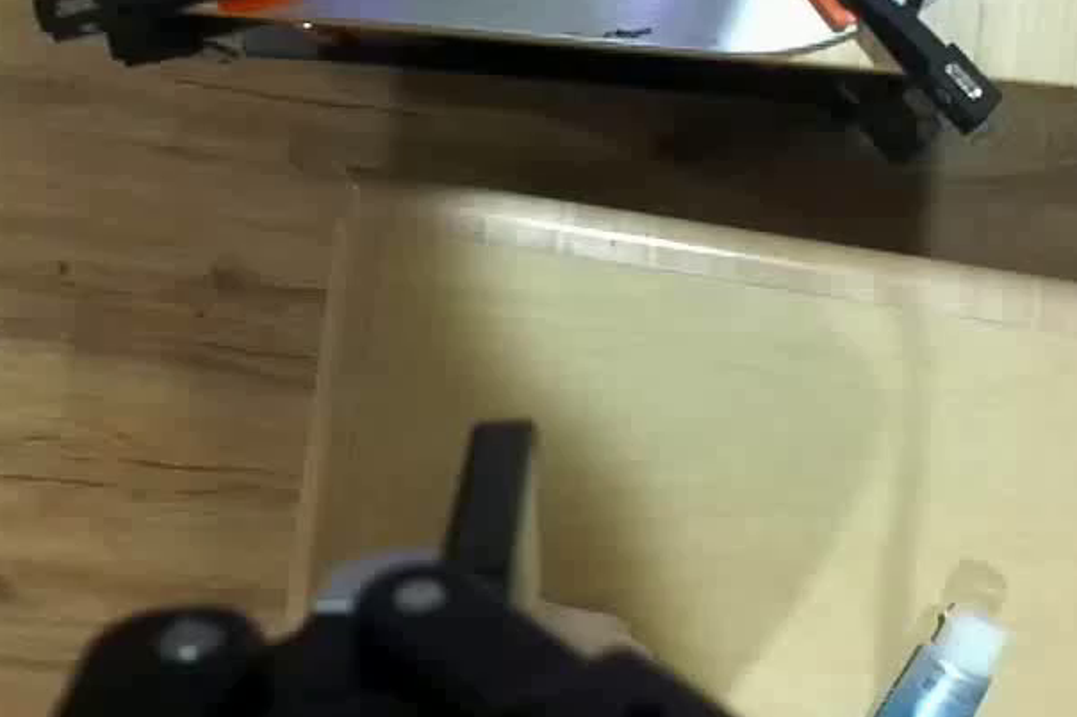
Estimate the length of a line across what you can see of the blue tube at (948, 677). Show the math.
Real size ≈ 4.4 cm
Endpoints: (908, 654), (985, 699)
Apparent size = sqrt((985 - 908)^2 + (699 - 654)^2) = 89 px
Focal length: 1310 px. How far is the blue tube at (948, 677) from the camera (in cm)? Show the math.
Depth = focal length * real size / apparent size = 1310 * 4.4 / 89 = 64.8 cm
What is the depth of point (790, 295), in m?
0.660
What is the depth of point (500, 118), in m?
1.337
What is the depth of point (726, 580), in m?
0.678
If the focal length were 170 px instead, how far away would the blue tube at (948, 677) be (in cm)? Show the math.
Depth = focal length * real size / apparent size = 170 * 4.4 / 89 = 8.4 cm
